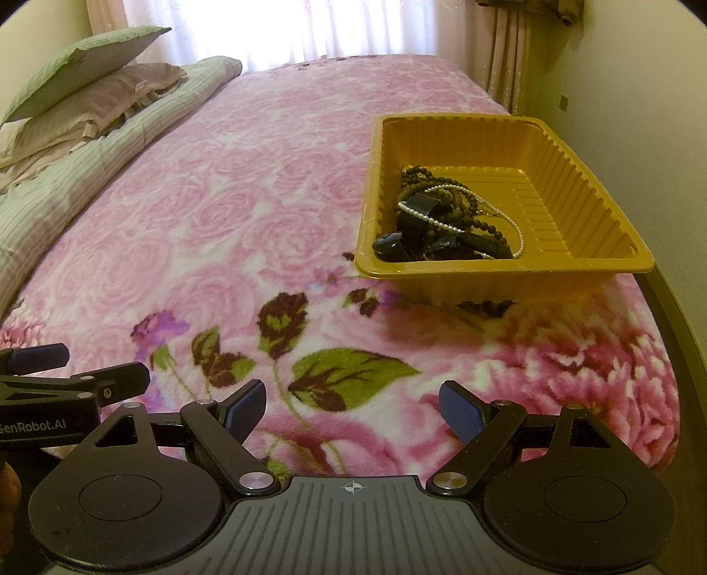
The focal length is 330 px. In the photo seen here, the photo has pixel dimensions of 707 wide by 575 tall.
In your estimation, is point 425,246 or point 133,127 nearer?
point 425,246

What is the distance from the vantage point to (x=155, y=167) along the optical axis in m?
0.503

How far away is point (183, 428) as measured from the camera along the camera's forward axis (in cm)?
8.0

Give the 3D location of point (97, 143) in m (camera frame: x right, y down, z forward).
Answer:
(-0.530, -0.336, 0.467)

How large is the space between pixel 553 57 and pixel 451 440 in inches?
84.61

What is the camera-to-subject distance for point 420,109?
0.532m

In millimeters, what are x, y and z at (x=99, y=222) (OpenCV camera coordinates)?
(-398, -130, 392)

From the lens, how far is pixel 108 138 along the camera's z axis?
19.47 inches

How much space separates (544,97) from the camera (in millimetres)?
1481

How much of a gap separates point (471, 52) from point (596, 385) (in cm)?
197.0

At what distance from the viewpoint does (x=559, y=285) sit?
197 millimetres

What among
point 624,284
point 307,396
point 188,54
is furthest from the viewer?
point 188,54

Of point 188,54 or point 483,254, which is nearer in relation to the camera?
point 483,254

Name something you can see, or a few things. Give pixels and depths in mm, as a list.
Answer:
- yellow tray (588,208): 220 mm

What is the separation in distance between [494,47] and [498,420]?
204.0 cm

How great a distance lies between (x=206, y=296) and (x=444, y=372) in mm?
200

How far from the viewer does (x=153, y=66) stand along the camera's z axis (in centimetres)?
64.3

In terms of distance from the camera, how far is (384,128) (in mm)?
333
